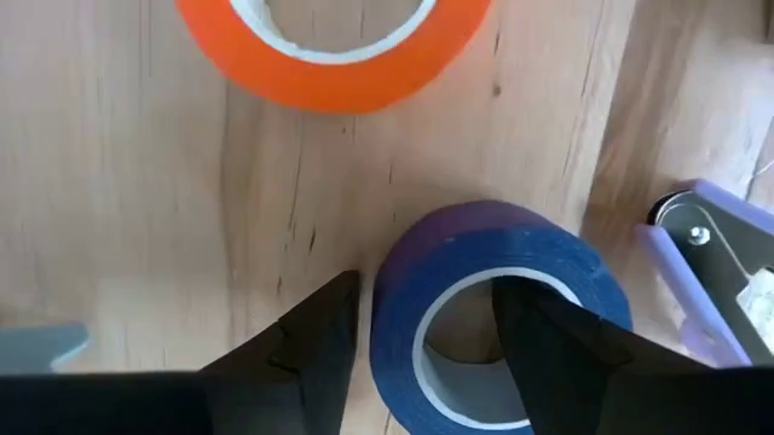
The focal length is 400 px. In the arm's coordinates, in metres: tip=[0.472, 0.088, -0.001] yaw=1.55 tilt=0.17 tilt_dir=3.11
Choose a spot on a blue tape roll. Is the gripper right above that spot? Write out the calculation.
Blue tape roll: pixel (479, 241)
Spot straight below the gripper: (431, 285)
Error right in the image ≈ 0.008 m
Error up in the image ≈ 0.018 m
Image right, in the arm's axes = (cos(yaw), sin(yaw)) = (cos(1.55), sin(1.55)) = (0.021, 1.000)
Image up, in the arm's axes = (-sin(yaw), cos(yaw)) = (-1.000, 0.021)
Move = error right × image right + error up × image up = 0.008 × (0.021, 1.000) + 0.018 × (-1.000, 0.021) = (-0.018, 0.008) m
Goal = tip + move = (0.472, 0.088) + (-0.018, 0.008) = (0.454, 0.096) m
Length of the move = √((-0.018)² + 0.008²) = 0.01970 m
Lined up (within 0.02 m)? 0.01970 < 0.02, so yes
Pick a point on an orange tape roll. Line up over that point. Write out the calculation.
Orange tape roll: pixel (356, 80)
Spot straight below the gripper: (431, 285)
Error right in the image ≈ -0.018 m
Error up in the image ≈ 0.051 m
Image right, in the arm's axes = (cos(yaw), sin(yaw)) = (cos(1.55), sin(1.55)) = (0.021, 1.000)
Image up, in the arm's axes = (-sin(yaw), cos(yaw)) = (-1.000, 0.021)
Move = error right × image right + error up × image up = -0.018 × (0.021, 1.000) + 0.051 × (-1.000, 0.021) = (-0.051, -0.017) m
Goal = tip + move = (0.472, 0.088) + (-0.051, -0.017) = (0.421, 0.071) m
Length of the move = √((-0.051)² + (-0.017)²) = 0.054 m
Lined up before moving (within 0.02 m)? 0.054 ≥ 0.02, so no
